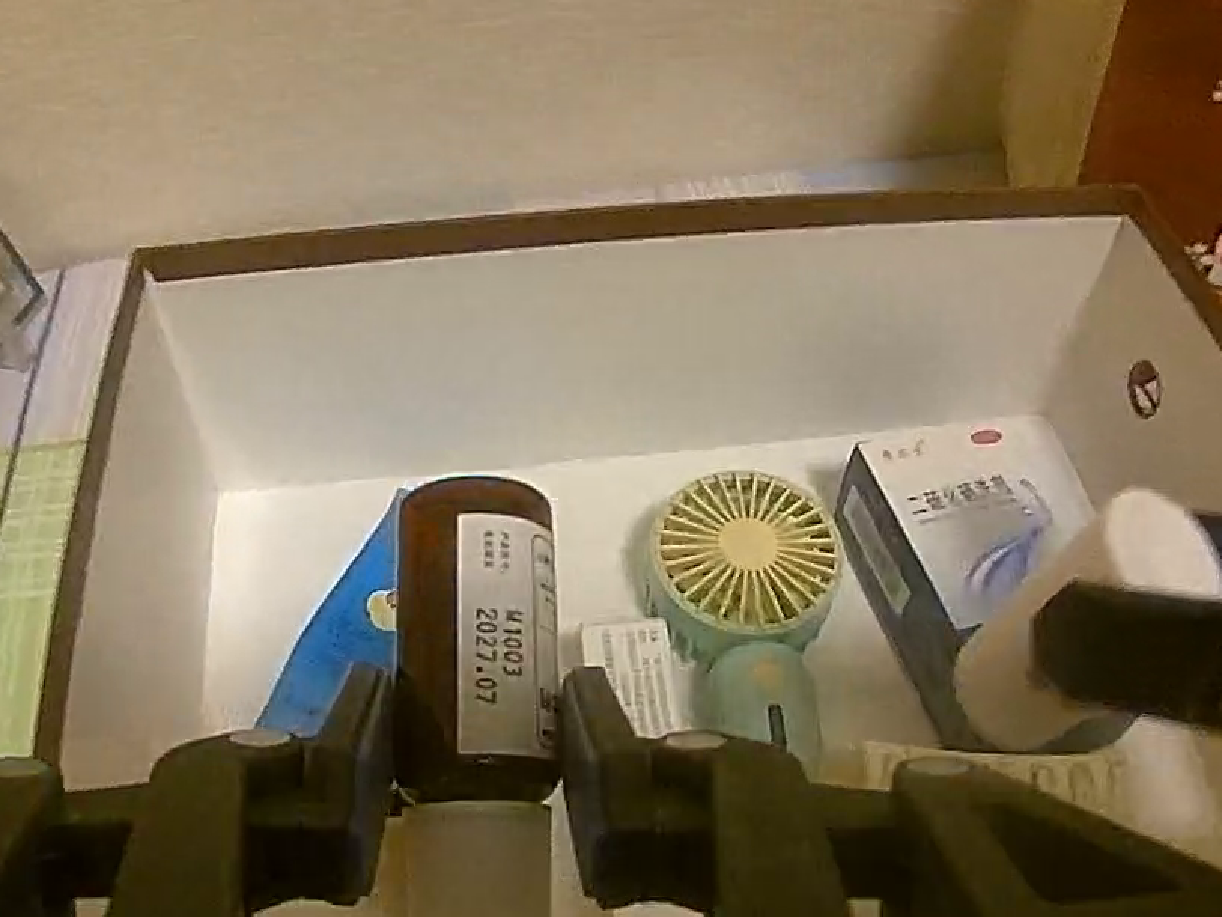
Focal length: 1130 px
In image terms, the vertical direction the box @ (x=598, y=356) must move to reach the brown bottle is down.
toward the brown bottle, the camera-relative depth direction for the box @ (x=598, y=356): closer
